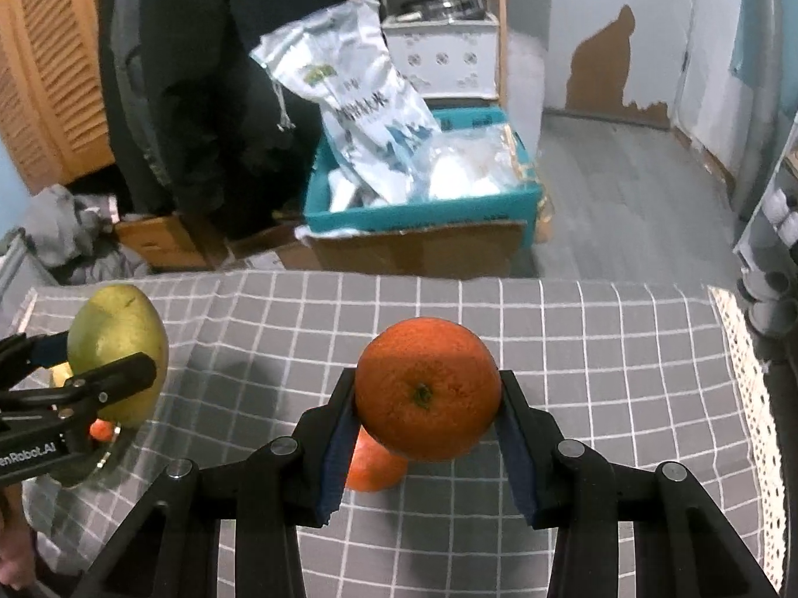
In the comparison between the larger orange at column 427, row 382 and the small orange at column 375, row 469, the closer to the camera is the larger orange.
From the image, the width of the larger orange at column 427, row 382 is estimated at 4.0 cm.
